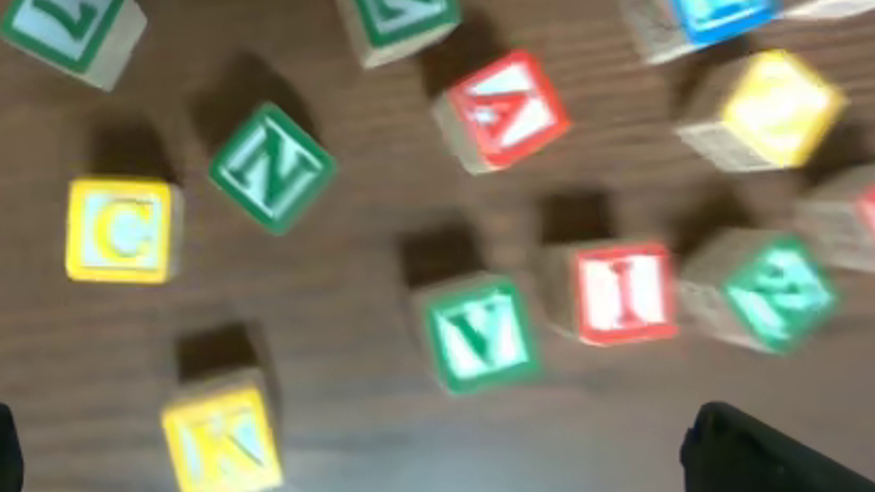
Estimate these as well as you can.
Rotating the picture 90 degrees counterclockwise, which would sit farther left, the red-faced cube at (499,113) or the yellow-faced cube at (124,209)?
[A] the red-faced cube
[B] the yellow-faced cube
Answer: A
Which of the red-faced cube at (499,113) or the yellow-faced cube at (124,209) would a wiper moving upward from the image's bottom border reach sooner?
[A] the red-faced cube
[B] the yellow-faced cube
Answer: B
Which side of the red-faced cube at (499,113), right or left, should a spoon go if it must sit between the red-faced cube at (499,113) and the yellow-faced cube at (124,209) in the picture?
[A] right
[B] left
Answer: B
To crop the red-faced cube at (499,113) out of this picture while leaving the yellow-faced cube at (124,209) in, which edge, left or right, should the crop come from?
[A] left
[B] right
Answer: B
